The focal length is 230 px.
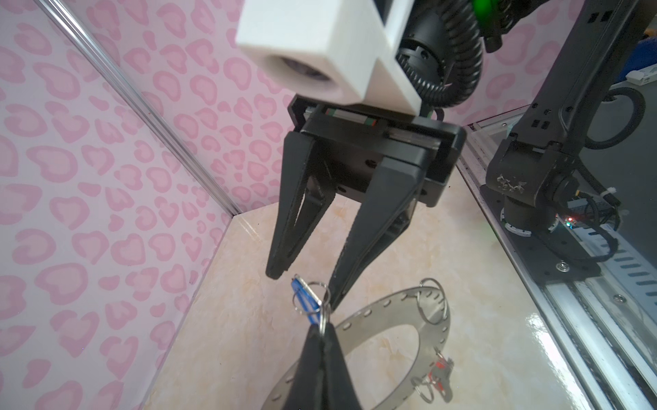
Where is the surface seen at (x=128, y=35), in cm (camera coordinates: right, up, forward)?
(-45.3, 37.9, 54.5)

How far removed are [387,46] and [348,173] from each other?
8.2cm

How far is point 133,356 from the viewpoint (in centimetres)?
49.9

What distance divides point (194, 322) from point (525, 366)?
62.6cm

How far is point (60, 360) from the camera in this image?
1.324 ft

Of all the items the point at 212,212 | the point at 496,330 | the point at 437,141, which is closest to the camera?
the point at 437,141

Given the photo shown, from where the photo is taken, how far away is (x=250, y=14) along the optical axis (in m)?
0.06

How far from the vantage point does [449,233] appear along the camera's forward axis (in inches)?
16.97

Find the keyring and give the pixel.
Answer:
(446, 306)

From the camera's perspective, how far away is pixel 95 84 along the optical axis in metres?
0.56

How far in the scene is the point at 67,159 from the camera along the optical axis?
480 mm

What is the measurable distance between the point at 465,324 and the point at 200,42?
750mm

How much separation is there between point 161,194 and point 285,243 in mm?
668

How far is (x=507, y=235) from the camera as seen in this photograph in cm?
37.2

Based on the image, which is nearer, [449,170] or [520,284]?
[449,170]

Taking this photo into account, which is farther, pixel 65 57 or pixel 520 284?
pixel 65 57

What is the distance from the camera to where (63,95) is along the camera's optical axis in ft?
1.63

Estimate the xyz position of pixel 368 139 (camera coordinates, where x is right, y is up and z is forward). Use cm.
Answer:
(2.5, 3.1, 11.8)
